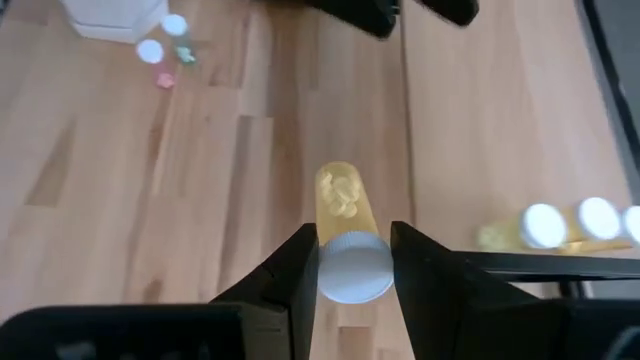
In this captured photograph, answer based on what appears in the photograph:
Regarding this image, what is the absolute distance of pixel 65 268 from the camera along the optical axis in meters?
0.330

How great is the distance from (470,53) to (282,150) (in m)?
0.231

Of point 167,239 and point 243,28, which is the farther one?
point 243,28

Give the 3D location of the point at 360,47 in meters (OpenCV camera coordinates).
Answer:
(0.050, -0.193, 0.472)

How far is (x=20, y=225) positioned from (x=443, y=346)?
0.440 metres

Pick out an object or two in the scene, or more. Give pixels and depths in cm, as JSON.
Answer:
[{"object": "shelf", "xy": [499, 119], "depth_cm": 28.4}, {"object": "yellowish medicine bottle", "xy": [342, 200], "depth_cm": 13.1}]

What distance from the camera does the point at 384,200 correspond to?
15.76 inches

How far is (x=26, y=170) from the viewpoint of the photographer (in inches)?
13.99

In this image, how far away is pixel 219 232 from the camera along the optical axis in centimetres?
36.2

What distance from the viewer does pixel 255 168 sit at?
0.392m

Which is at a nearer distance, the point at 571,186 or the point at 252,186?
the point at 571,186

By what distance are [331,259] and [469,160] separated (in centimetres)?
20.5

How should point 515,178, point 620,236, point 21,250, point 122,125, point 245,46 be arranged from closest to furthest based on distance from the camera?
point 620,236 < point 515,178 < point 21,250 < point 122,125 < point 245,46

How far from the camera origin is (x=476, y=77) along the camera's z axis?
11.67 inches

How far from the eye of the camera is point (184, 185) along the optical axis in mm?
374

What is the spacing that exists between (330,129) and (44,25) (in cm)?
39.5

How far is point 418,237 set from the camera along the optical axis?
0.298 ft

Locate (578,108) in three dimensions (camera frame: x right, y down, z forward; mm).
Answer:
(235, -66, 300)
